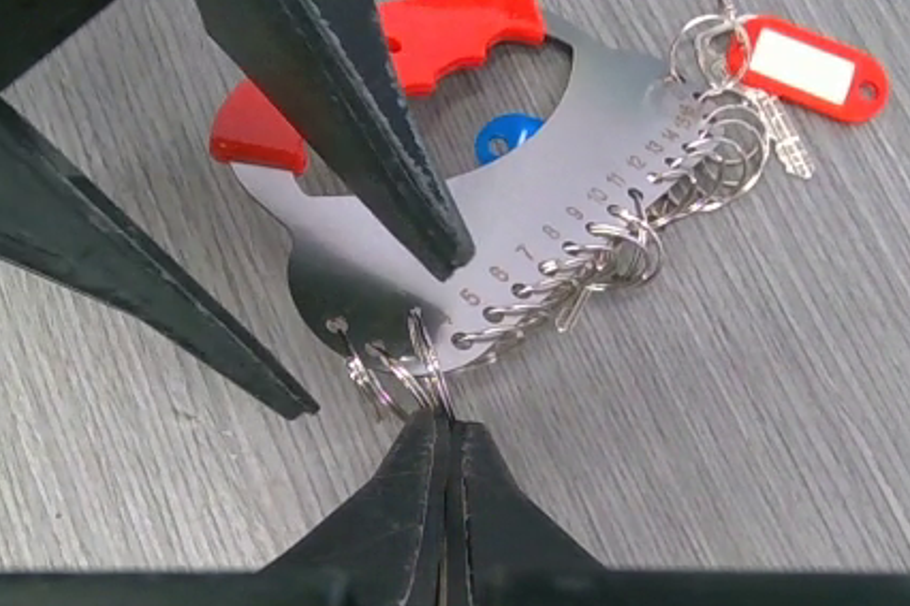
The camera depth at the red tag is 0.244 m.
The longest side of the red tag is approximately 0.043 m.
